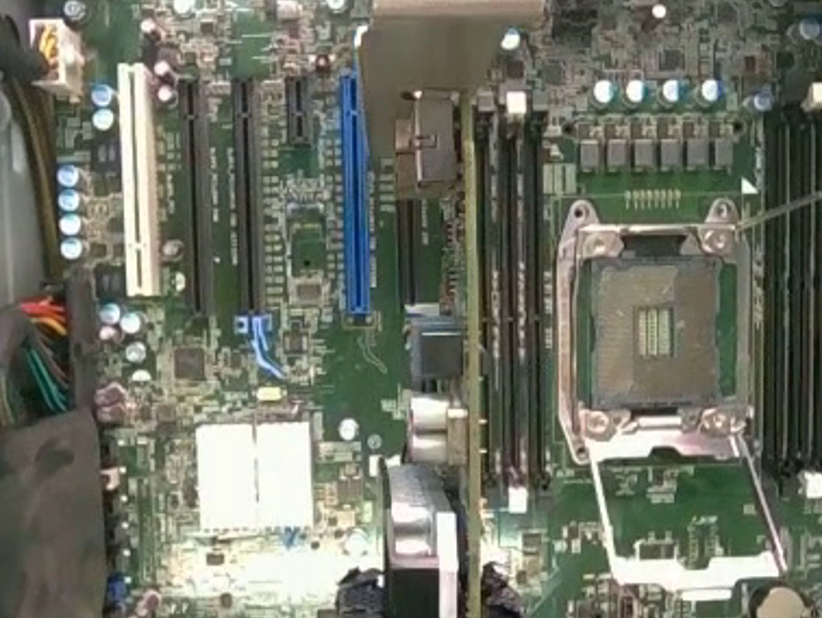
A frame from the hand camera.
estimated width of the processor socket (millimetres) ... 76
